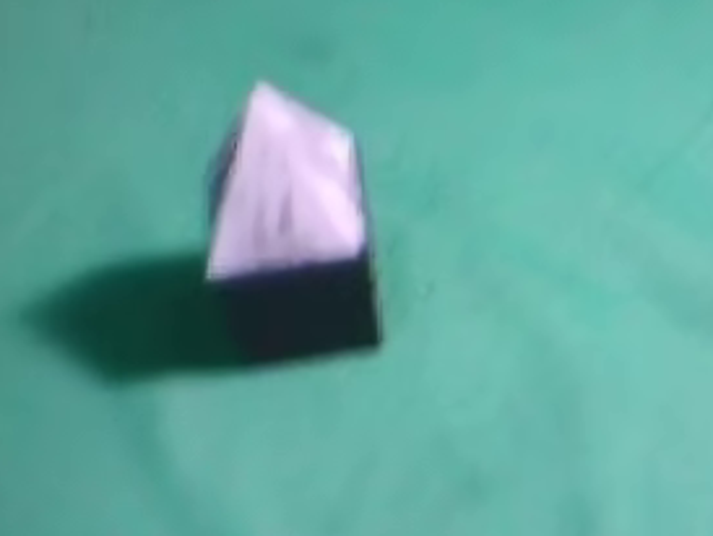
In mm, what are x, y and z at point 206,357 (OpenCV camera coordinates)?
(-52, 31, 450)

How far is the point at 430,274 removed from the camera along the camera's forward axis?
46.3cm

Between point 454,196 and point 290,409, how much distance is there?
0.110 m

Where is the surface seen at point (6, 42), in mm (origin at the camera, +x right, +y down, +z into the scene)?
(-148, -96, 569)

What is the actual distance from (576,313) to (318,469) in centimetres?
10.7

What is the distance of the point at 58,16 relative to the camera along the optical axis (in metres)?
0.575

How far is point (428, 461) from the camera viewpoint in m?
0.413

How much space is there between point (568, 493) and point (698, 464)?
4.3 centimetres

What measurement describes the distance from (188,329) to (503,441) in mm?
122

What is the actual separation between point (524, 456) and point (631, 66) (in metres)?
0.191

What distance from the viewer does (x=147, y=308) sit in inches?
18.41

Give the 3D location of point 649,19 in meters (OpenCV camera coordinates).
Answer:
(0.124, -0.105, 0.538)

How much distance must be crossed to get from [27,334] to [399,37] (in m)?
0.199

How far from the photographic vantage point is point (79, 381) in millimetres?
450

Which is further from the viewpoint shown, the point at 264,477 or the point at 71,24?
the point at 71,24

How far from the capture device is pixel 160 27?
565 mm

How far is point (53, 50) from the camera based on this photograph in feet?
1.844

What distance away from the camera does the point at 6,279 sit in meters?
0.483

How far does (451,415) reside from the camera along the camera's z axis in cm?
42.4
